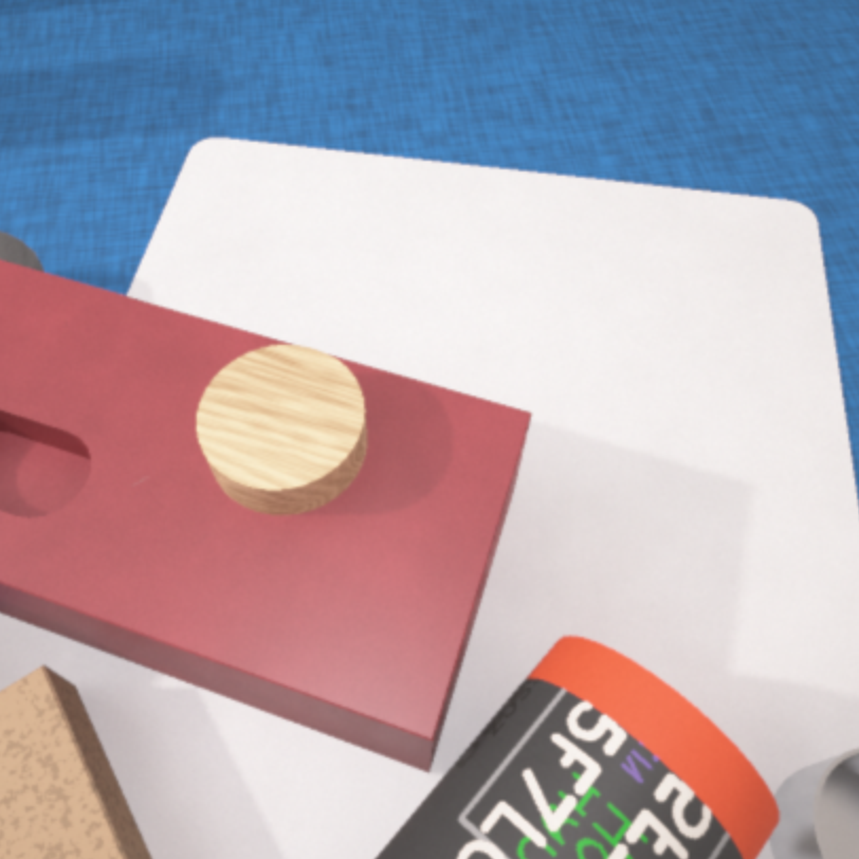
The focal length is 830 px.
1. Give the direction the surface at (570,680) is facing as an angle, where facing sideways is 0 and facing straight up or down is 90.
about 44 degrees
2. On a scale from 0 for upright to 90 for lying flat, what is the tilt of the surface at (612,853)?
about 83 degrees
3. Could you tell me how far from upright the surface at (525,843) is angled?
about 72 degrees
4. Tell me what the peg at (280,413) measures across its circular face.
about 4.6 centimeters
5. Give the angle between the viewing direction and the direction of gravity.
about 29 degrees
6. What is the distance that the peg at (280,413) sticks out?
about 1.7 centimeters
